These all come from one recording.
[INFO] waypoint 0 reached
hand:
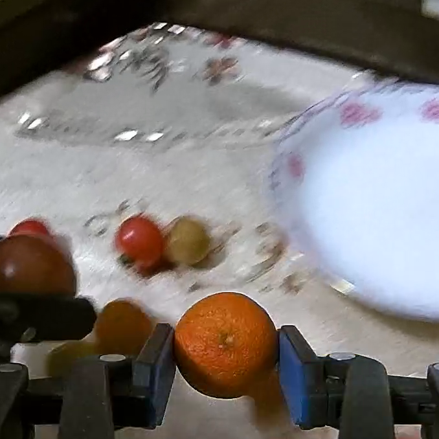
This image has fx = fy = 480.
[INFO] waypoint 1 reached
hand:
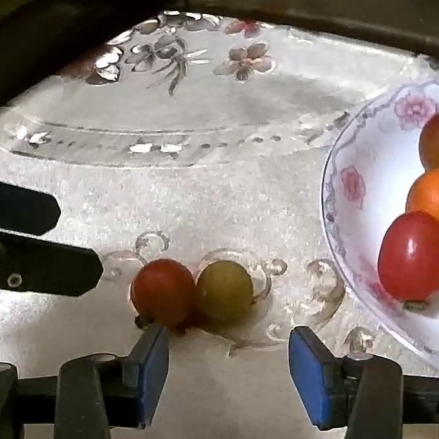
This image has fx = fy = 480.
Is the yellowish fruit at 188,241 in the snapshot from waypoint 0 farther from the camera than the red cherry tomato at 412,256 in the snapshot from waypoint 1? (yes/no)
yes
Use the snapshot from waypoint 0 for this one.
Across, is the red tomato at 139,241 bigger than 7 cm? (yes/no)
no
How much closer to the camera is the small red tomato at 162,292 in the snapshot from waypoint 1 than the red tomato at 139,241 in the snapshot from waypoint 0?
5 cm
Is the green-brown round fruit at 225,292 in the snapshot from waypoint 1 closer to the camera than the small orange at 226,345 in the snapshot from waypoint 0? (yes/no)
no
